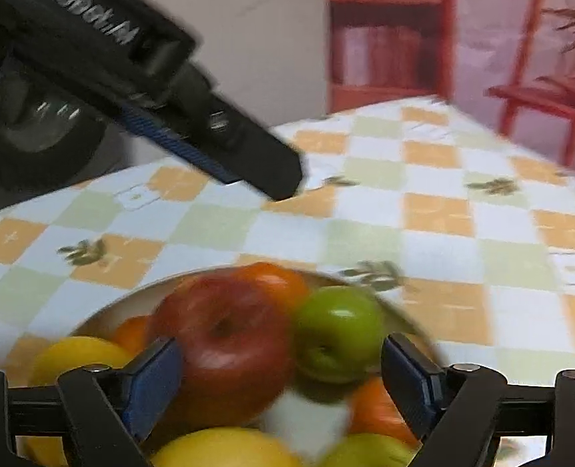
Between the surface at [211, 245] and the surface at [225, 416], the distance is 18 centimetres.
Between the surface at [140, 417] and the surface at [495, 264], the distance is 29 centimetres.
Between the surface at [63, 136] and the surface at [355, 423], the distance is 105 centimetres.
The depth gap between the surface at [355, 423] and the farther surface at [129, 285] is 12 centimetres.
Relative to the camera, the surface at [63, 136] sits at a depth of 104 centimetres.
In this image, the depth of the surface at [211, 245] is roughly 35 centimetres.
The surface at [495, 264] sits 32 centimetres from the camera.
